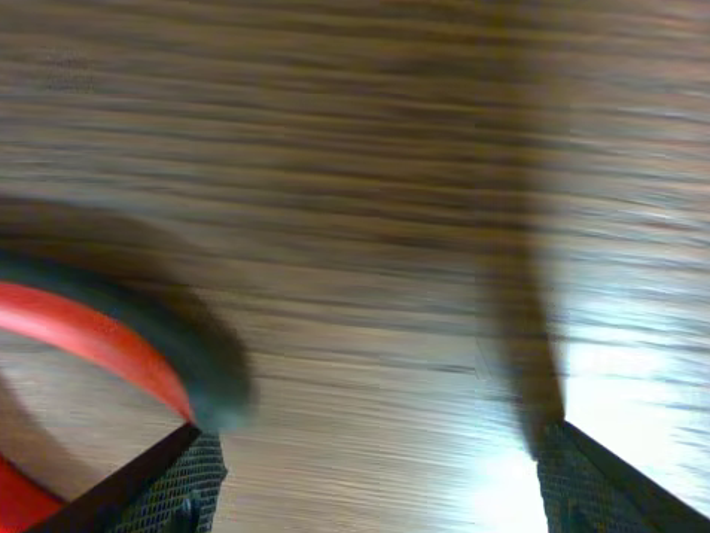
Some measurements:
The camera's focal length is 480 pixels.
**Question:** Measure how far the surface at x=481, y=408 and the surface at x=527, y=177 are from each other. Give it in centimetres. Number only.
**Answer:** 4.6

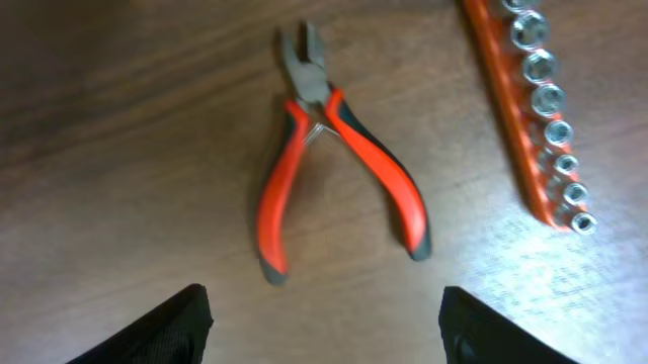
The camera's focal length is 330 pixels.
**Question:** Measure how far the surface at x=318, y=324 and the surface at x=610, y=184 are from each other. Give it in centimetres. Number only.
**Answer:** 14.9

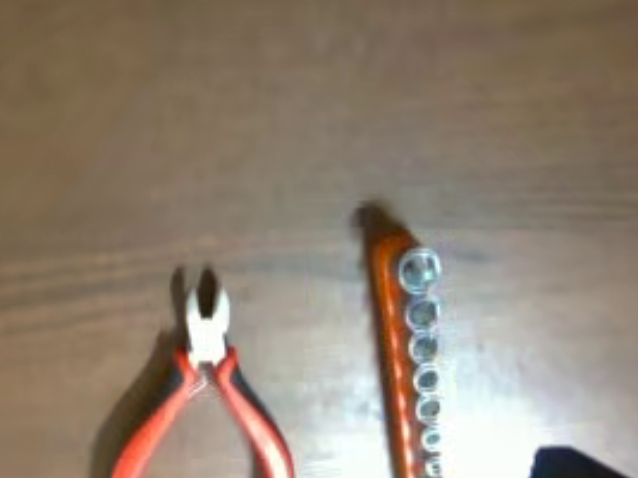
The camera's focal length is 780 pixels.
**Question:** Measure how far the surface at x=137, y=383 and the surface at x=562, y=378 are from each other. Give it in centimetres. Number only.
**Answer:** 17.6

